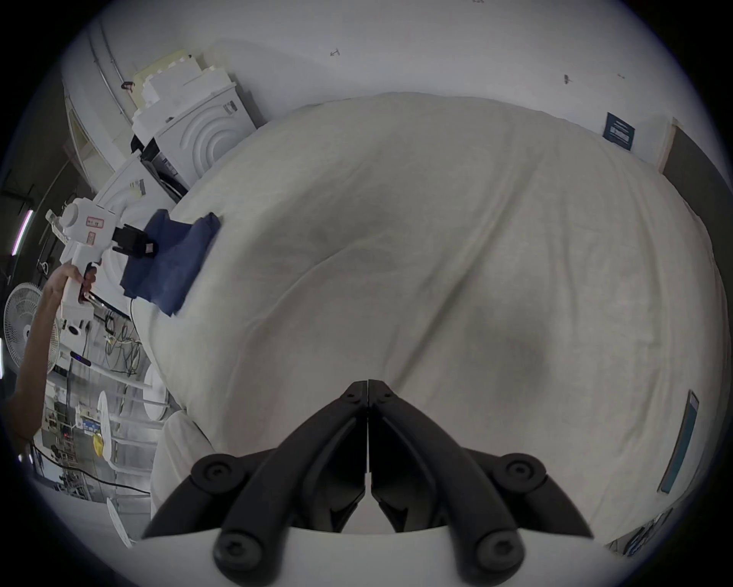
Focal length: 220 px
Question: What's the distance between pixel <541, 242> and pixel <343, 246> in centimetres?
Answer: 23.7

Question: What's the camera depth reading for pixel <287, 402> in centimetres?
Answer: 18.5

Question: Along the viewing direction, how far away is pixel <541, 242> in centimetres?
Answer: 19.3

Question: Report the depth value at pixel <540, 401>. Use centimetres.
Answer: 13.1

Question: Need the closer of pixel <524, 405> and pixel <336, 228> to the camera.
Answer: pixel <524, 405>

